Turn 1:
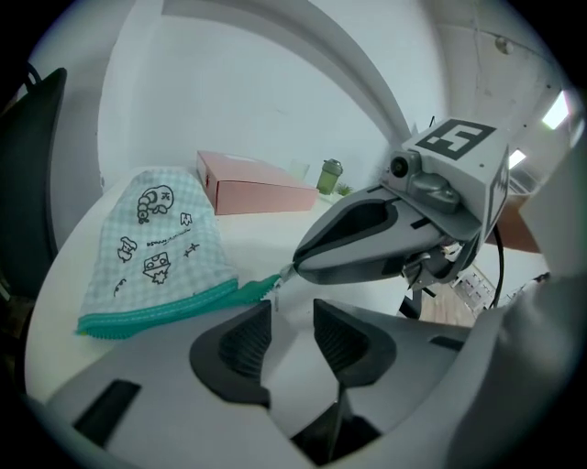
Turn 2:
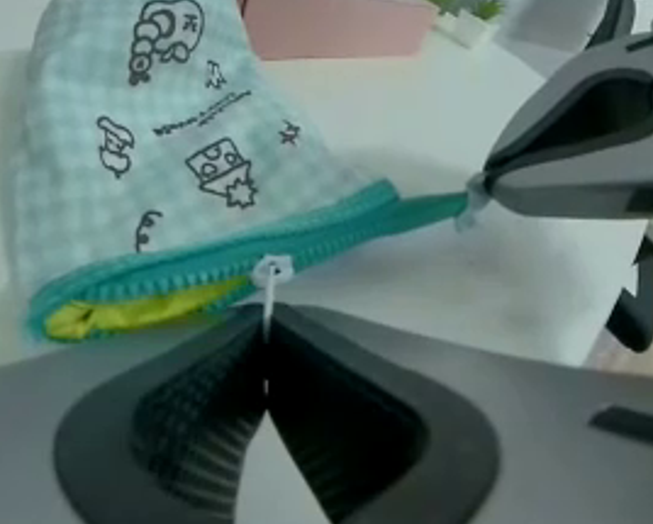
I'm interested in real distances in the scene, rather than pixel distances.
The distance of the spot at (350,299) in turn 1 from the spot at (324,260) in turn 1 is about 4 inches.
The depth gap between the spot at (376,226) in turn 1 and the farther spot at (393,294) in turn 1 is 4 inches.
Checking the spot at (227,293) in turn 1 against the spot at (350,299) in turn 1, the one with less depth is the spot at (227,293) in turn 1.
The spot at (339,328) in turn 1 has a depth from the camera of 3 inches.
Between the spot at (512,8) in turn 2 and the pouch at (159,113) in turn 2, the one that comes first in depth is the pouch at (159,113) in turn 2.
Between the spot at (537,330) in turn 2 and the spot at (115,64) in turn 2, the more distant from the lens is the spot at (537,330) in turn 2.
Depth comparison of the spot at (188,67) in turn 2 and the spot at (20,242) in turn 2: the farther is the spot at (188,67) in turn 2.
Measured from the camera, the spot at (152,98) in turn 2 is 5 inches away.
